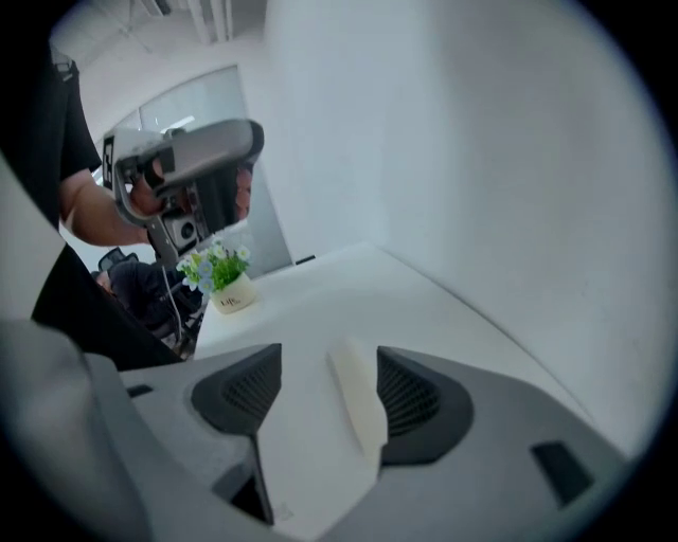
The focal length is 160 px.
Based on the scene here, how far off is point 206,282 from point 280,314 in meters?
0.18

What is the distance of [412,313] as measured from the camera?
0.932 feet

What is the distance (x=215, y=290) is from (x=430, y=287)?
0.51m

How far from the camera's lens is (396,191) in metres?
0.38

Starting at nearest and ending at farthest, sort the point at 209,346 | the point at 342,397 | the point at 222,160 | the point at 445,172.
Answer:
the point at 222,160 → the point at 342,397 → the point at 445,172 → the point at 209,346

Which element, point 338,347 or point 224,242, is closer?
point 338,347

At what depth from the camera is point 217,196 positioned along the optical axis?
122 millimetres

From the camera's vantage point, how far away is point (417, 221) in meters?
0.35

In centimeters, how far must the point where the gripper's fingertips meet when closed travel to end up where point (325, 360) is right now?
16.8

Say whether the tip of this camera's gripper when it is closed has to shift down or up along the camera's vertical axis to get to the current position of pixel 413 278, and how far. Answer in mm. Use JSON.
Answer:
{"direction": "up", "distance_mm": 31}

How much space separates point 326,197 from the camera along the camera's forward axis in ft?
2.65

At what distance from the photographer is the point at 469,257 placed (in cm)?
25.3

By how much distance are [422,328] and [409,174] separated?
1.084 feet

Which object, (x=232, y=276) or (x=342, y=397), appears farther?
(x=232, y=276)

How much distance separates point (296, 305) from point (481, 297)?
1.301ft

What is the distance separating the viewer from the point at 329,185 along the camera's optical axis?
730 millimetres

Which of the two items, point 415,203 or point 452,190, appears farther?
point 415,203

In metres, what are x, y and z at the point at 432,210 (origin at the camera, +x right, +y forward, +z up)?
(0.202, 0.302, 0.128)

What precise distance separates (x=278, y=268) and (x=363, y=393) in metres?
2.07

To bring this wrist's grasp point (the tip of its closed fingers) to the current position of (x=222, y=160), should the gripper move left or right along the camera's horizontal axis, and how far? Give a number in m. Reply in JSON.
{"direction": "left", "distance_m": 0.073}

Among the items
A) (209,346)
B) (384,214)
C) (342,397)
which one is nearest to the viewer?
(342,397)

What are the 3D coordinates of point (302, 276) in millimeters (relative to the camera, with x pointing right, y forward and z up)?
(-106, 464, -21)

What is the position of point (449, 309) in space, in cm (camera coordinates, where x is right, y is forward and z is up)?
(21.5, 26.9, -7.7)

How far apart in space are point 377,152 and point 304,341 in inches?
19.43

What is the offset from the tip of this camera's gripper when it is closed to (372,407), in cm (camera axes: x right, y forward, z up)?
(5.2, 6.4, -12.8)

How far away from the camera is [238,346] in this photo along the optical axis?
0.29 m

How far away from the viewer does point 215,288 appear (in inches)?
13.25
